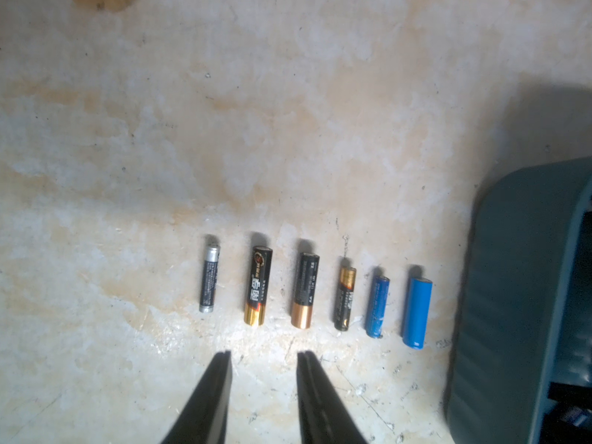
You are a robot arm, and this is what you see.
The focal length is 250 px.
Input: Please tell me whether pixel (348, 374) or pixel (105, 120) is farther from the camera.
Output: pixel (348, 374)
Input: What's the z-distance of pixel (431, 347) from the camera? No need to be exact. Spell it out.
Output: twenty-one centimetres
Input: Quick one: depth of pixel (331, 286)? No need to be exact. Spell it out.
Output: nineteen centimetres
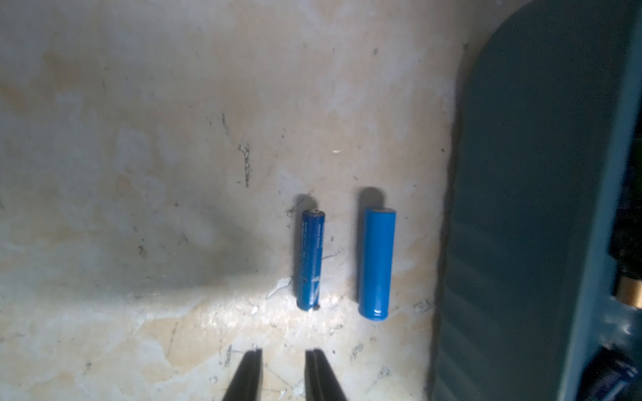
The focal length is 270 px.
Input: Please tell me whether pixel (253, 149) or pixel (398, 397) is farther from the camera.
Output: pixel (398, 397)
Input: What's the z-distance of pixel (594, 169) from the camera? No need to be exact. Spell it out.
Output: eight centimetres
Input: Quick one: depth of pixel (344, 362)? No need to be exact. Spell it out.
Output: fourteen centimetres
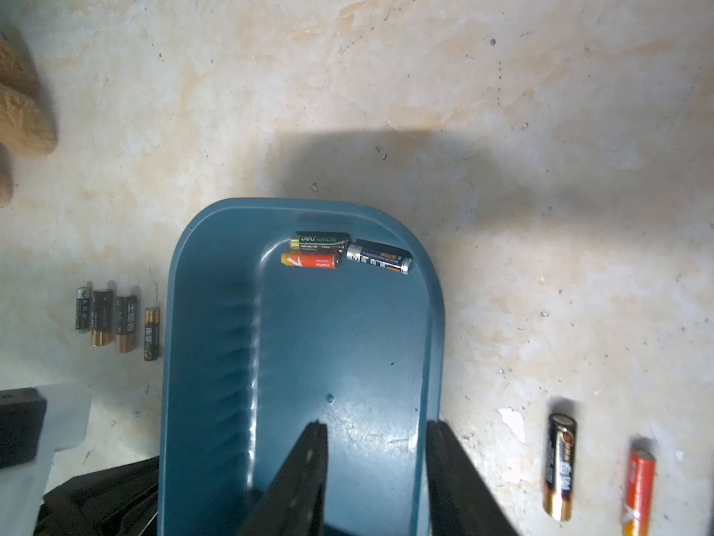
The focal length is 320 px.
Input: Please tell me whether pixel (109, 51) or pixel (176, 417) is farther from the camera.
Output: pixel (109, 51)
Input: What's the z-distance of pixel (266, 411) from the camera? No need to be exact. Spell it out.
Output: twenty-five centimetres
Input: Quick one: depth of pixel (401, 503)? No need to be exact. Spell it out.
Output: twenty-one centimetres
